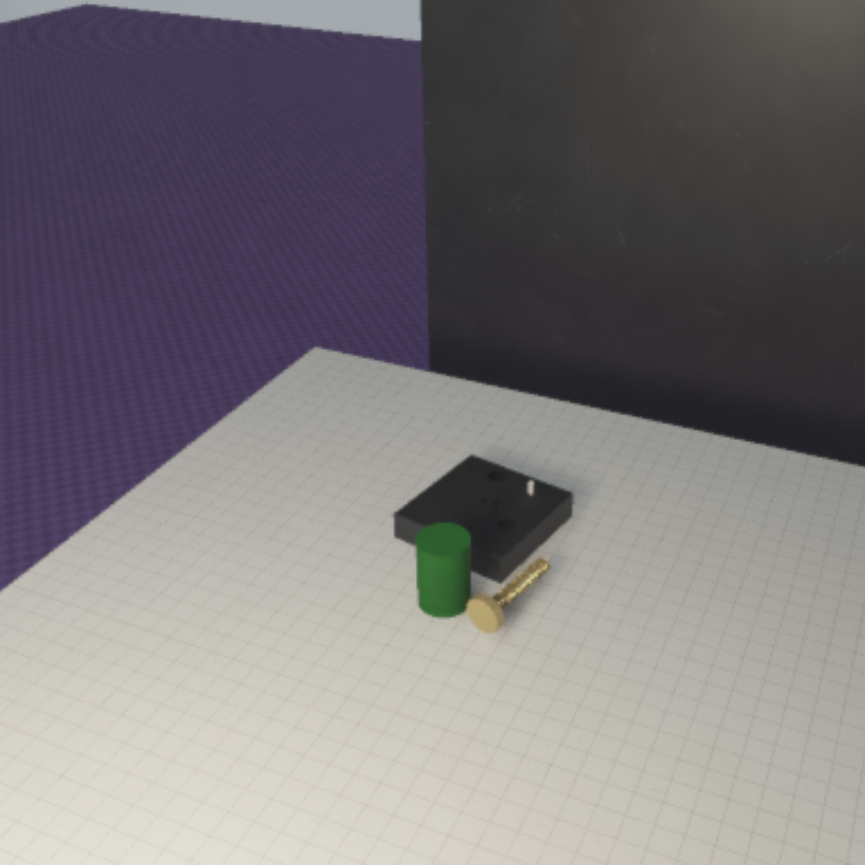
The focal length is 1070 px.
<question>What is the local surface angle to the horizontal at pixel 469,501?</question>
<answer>approx. 0 deg</answer>
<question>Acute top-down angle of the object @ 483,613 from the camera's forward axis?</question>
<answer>approx. 41 deg</answer>
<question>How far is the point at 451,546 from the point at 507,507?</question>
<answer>approx. 10.7 cm</answer>
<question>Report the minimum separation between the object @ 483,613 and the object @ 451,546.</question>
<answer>approx. 0.9 cm</answer>
